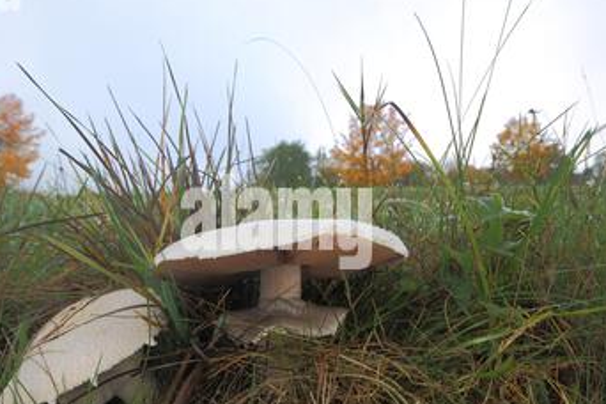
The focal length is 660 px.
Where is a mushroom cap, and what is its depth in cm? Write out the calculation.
Location: (279, 248)
Opposite edges: (155, 257), (401, 241)
Span in the image = sqrt((401 - 155)**2 + (257 - 241)**2) = 247 px
True span ~ 12.5 cm
Distance = focal length * true span / span in the image = 660 * 12.5 / 247 = 33.4 cm
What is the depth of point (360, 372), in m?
0.341
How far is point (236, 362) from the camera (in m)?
0.360
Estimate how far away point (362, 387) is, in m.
0.337
